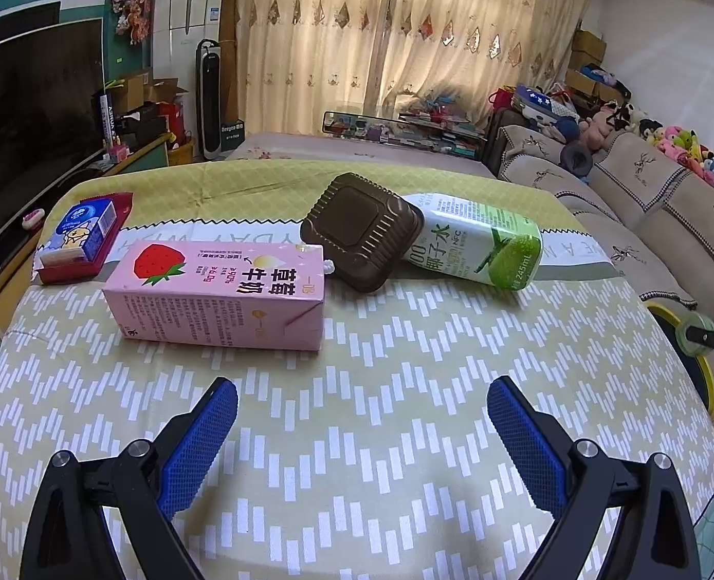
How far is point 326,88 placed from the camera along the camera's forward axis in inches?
88.80

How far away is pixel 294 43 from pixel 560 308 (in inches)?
106.62

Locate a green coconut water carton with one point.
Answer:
[480,240]

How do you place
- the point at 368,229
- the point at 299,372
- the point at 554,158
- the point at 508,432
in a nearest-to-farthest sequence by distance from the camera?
1. the point at 508,432
2. the point at 299,372
3. the point at 368,229
4. the point at 554,158

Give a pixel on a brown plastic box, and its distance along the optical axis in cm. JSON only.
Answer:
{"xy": [362, 238], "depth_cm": 19.1}

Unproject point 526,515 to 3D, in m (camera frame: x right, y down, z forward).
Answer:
(0.084, 0.111, 0.110)

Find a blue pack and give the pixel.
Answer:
(87, 227)

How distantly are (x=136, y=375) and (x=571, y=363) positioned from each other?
0.913 ft

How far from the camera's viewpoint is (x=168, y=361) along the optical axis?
0.489ft

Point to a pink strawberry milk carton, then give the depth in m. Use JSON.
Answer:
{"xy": [223, 297], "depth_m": 0.139}

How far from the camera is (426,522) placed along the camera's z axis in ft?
0.36

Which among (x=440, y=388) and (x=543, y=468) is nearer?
(x=543, y=468)

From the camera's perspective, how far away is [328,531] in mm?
103

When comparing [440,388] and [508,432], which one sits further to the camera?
[440,388]

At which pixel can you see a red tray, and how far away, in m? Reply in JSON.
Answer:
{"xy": [105, 256], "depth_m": 0.197}

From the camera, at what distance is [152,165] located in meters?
1.48

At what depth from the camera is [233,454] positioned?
12.2 centimetres

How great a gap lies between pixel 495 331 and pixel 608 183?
6.701 ft

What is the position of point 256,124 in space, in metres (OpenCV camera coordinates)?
(-0.863, -1.429, 2.366)

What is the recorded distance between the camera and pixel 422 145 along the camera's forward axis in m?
2.15

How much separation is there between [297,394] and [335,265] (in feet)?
0.27

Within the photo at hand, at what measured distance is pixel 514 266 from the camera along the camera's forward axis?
20.0cm
